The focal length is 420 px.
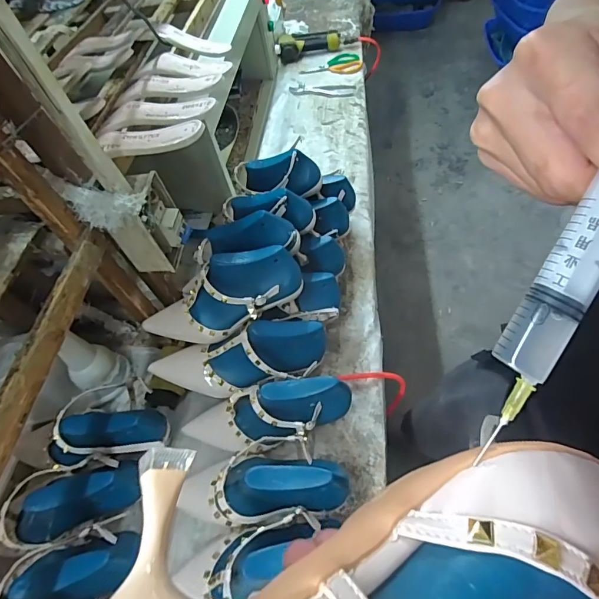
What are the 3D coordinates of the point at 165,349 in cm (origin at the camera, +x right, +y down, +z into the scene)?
(-23.1, 7.7, 76.8)

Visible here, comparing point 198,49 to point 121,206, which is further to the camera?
point 198,49

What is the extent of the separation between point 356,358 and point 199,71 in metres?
0.54

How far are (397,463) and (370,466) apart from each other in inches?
23.73

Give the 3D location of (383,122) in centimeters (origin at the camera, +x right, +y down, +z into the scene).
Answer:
(40.1, -85.3, 187.5)

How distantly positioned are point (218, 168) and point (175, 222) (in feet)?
0.81

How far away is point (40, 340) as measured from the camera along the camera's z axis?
46.3cm

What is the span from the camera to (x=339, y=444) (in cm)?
66.7

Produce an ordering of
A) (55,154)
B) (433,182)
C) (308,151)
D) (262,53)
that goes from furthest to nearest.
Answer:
(433,182)
(262,53)
(308,151)
(55,154)

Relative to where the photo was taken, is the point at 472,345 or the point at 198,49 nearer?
the point at 198,49

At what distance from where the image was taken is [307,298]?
2.211 feet

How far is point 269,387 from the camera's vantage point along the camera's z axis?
595 millimetres

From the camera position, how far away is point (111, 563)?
1.721 feet

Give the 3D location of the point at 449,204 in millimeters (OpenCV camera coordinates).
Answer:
(609, -398, 1633)

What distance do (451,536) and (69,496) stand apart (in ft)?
1.82

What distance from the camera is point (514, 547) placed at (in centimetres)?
15.0

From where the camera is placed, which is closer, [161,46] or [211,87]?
[211,87]

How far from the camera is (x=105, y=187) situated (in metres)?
0.53

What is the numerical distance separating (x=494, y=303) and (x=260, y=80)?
1.04 meters

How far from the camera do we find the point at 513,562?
14.8 centimetres

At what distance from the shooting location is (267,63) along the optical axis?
3.695 ft

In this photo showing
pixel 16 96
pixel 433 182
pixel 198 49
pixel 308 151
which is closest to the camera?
pixel 16 96

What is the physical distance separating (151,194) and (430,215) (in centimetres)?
129.8
